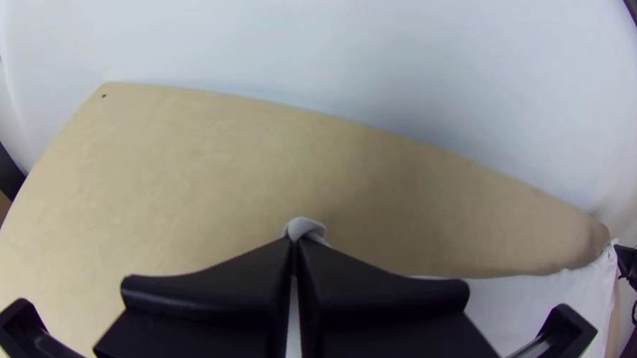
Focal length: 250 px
How far back from the lens is point x=411, y=175? Answer in a sentence. Answer: The distance between the lens and point x=411, y=175 is 208 mm.
Estimate depth: point x=228, y=192. Answer in a sentence. Answer: By my estimate, point x=228, y=192 is 159 mm from the camera.
Looking at this photo, is point x=325, y=90 or point x=335, y=265 farther from where the picture was taken? Answer in a sentence. Answer: Of the pair point x=325, y=90 and point x=335, y=265, the one farther out is point x=325, y=90.
Point x=475, y=288 is how far from the camera? Answer in a sentence. Answer: In camera coordinates, point x=475, y=288 has a depth of 153 mm.
How much distance separates the camera from point x=125, y=189? Answer in a sentence. Answer: The estimated depth of point x=125, y=189 from the camera is 138 mm.
Less than 300 mm between the lens and point x=383, y=121? Yes or no? Answer: yes
Point x=475, y=288 is how far from point x=335, y=265? Answer in a sentence. Answer: The distance separating point x=335, y=265 and point x=475, y=288 is roughly 161 mm.
